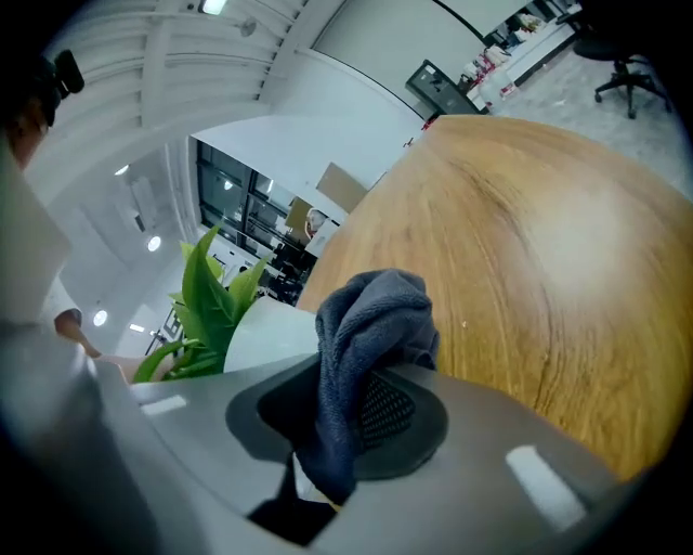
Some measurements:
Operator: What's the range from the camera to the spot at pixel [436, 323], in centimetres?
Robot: I'd estimate 13.9 centimetres.
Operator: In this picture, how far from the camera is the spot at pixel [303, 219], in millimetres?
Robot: Its depth is about 3842 millimetres.
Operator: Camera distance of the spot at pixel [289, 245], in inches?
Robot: That's 187.7 inches.
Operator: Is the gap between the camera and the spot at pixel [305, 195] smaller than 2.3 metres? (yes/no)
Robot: No.
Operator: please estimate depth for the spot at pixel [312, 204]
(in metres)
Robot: About 3.548 metres.
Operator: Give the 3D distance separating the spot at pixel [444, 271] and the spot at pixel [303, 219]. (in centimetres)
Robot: Looks like 407.1 centimetres.
